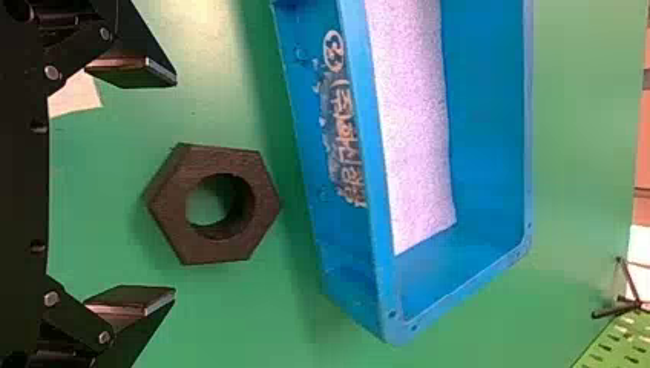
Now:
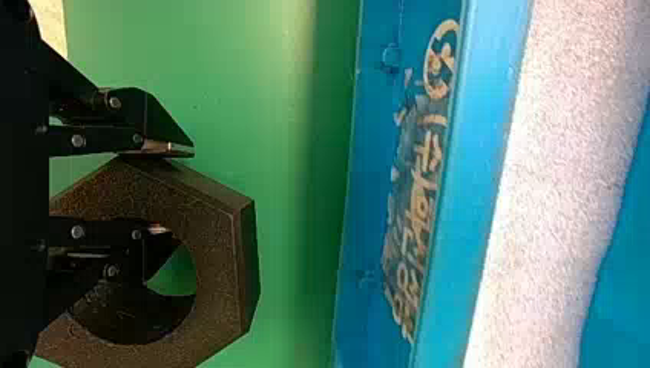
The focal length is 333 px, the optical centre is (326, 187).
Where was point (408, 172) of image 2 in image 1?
[331, 116]
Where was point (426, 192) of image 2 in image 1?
[345, 121]
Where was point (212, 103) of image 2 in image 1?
[200, 106]
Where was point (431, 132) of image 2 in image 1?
[339, 89]
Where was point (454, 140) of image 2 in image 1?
[353, 86]
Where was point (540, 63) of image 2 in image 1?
[380, 39]
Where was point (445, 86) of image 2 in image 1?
[339, 64]
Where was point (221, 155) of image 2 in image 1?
[215, 139]
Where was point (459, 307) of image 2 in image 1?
[377, 163]
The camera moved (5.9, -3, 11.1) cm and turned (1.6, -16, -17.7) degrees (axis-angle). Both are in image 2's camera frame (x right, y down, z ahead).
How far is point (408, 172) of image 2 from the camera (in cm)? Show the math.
Match in image 1: (331, 116)
Lens distortion: small
With the camera's turn undone = (331, 116) rotated by (-1.6, 16, 17.7) degrees = (447, 142)
Parallax in x = 447 - 408 = 39 px
Pixels from centre = 447 - 326 = 121 px
Depth = (focal length * move right - pixels from centre * move ahead) / parallax = (333 * 5.9 - 121 * 11.1) / 39 = (1964.7 - 1343.1) / 39 = 621.6 / 39 = 15.9 cm
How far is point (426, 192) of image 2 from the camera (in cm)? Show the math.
Match in image 1: (345, 121)
Lens distortion: small
With the camera's turn undone = (345, 121) rotated by (-1.6, 16, 17.7) degrees = (460, 151)
Parallax in y = 151 - 192 = -41 px
Pixels from centre = 151 - 187 = -36 px
Depth = (focal length * move down - pixels from centre * move ahead) / parallax = (333 * (-3) - (-36) * 11.1) / (-41) = (-999 - (-399.6)) / (-41) = -599.4 / (-41) = 14.6 cm
